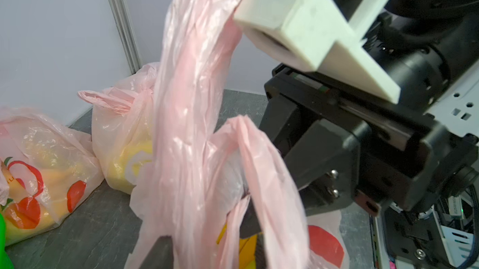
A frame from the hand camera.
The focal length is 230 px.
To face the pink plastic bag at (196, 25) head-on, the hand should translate 0.5 centimeters left and 7.8 centimeters up.
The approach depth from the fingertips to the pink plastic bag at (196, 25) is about 3.7 centimeters.
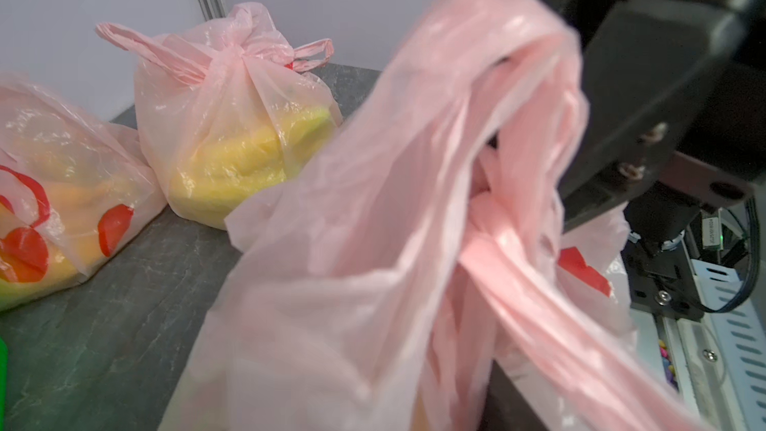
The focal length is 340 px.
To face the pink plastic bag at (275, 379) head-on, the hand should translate 1.7 centimeters left and 3.6 centimeters up.
